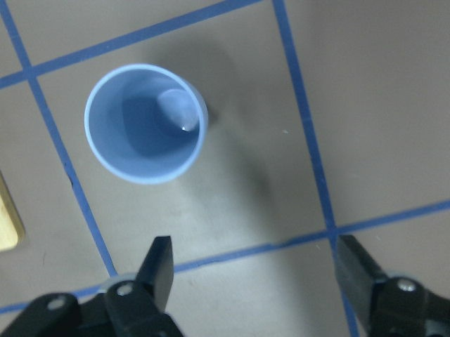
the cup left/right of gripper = left
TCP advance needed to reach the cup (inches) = 6.1
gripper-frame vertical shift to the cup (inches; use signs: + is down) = -2.2
